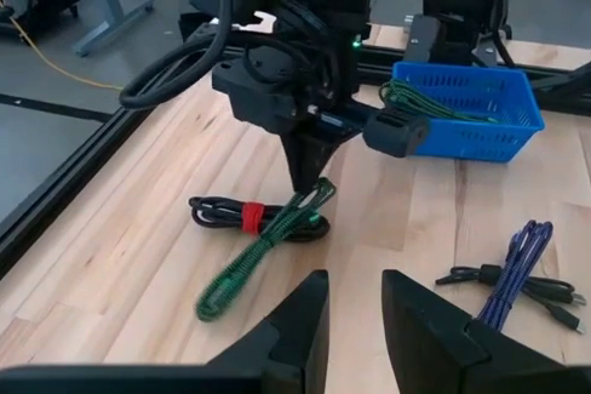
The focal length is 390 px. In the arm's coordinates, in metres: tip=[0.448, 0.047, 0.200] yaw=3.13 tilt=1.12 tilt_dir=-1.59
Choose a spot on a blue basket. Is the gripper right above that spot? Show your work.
Blue basket: at (481, 91)
Where the gripper would land: below the picture
Error right in the picture ≈ 0.184 m
Error up in the picture ≈ 0.382 m
Picture right, in the arm's axes = (cos(yaw), sin(yaw)) = (cos(3.13), sin(3.13)) = (-1.000, 0.012)
Picture up, in the arm's axes = (-sin(yaw), cos(yaw)) = (-0.012, -1.000)
Move = error right · picture right + error up · picture up = 0.184 · (-1.000, 0.012) + 0.382 · (-0.012, -1.000) = (-0.189, -0.380) m
New position = tip + move = (0.448, 0.047) + (-0.189, -0.380) = (0.259, -0.333) m
Distance to move = √((-0.189)² + (-0.380)²) = 0.424 m
Lined up (within 0.02 m)? 0.424 ≥ 0.02, so no
